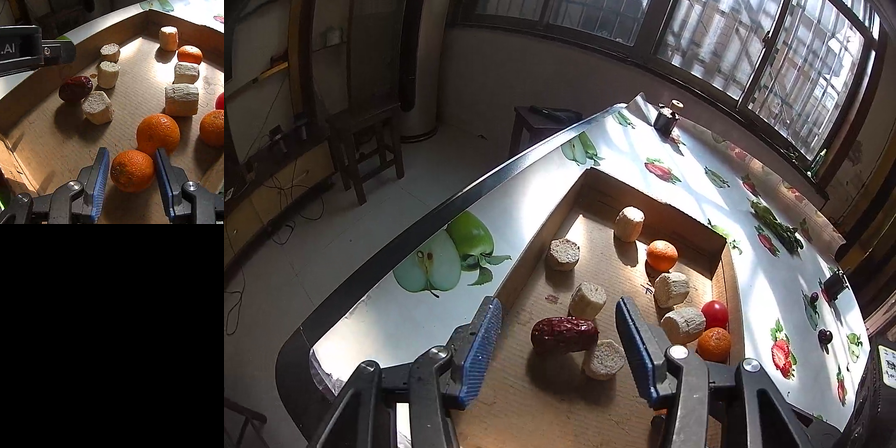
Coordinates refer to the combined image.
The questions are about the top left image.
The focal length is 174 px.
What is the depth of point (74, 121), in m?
0.170
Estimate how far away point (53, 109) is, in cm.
18.2
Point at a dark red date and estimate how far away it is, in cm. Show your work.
Location: (75, 87)
Edges: (60, 99), (90, 79)
Apparent size = √((90 − 60)² + (99 − 79)²) = 36 px
Physical size ≈ 3.8 cm
Depth = focal length × physical size ÷ apparent size = 174 × 3.8 ÷ 36 = 18.4 cm
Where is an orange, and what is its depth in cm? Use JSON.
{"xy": [132, 174], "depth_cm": 10.3}
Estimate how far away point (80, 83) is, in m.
0.174
